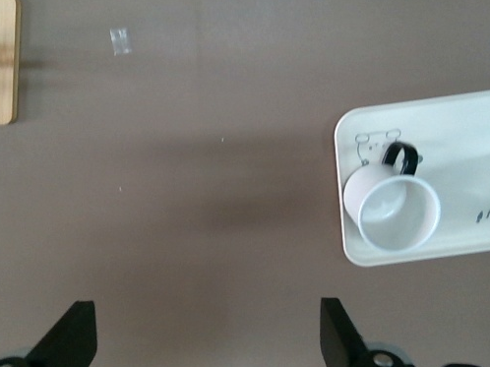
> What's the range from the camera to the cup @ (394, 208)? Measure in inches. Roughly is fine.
roughly 20 inches
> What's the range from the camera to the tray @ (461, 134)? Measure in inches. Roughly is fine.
roughly 19 inches
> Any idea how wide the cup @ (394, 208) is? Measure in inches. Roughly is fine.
roughly 4 inches
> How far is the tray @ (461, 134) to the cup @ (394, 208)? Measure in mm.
roughly 129 millimetres
